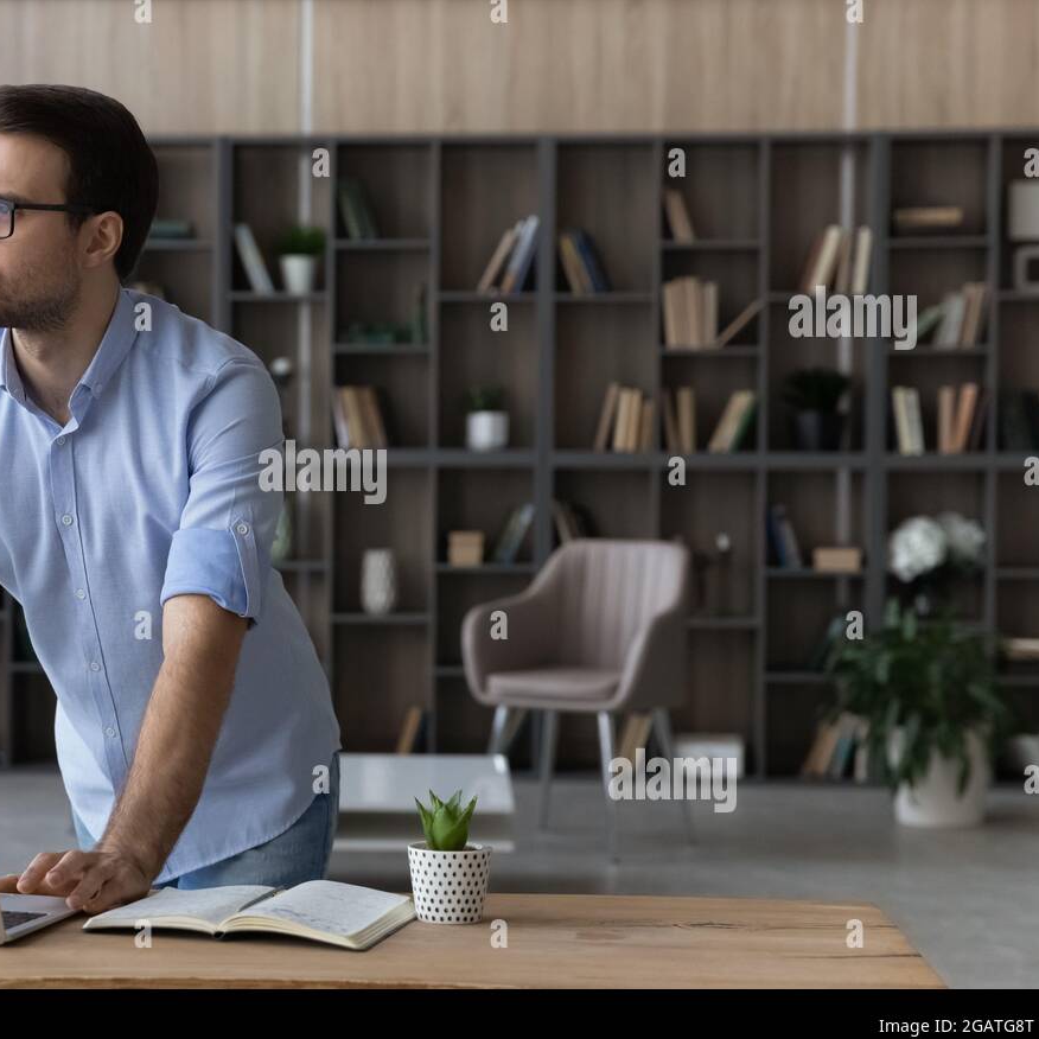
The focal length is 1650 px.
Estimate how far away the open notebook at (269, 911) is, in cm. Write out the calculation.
Endpoints: (120, 907), (403, 928)
True size ≈ 26.7 cm
Size in pixels = √((403 − 120)² + (928 − 907)²) = 284 px
Depth = focal length × true size / size in pixels = 1650 × 26.7 / 284 = 155.1 cm
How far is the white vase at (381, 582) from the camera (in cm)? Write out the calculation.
Endpoints: (379, 548), (378, 616)
True size ≈ 26.8 cm
Size in pixels = √((379 − 378)² + (616 − 548)²) = 68 px
Depth = focal length × true size / size in pixels = 1650 × 26.8 / 68 = 650.3 cm
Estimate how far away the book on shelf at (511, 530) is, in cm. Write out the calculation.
Endpoints: (528, 503), (502, 564)
True size ≈ 26.0 cm
Size in pixels = √((528 − 502)² + (564 − 503)²) = 66 px
Depth = focal length × true size / size in pixels = 1650 × 26.0 / 66 = 650.0 cm
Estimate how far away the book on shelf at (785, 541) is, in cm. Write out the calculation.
Endpoints: (773, 505), (788, 570)
True size ≈ 25.9 cm
Size in pixels = √((788 − 773)² + (570 − 505)²) = 67 px
Depth = focal length × true size / size in pixels = 1650 × 25.9 / 67 = 637.8 cm
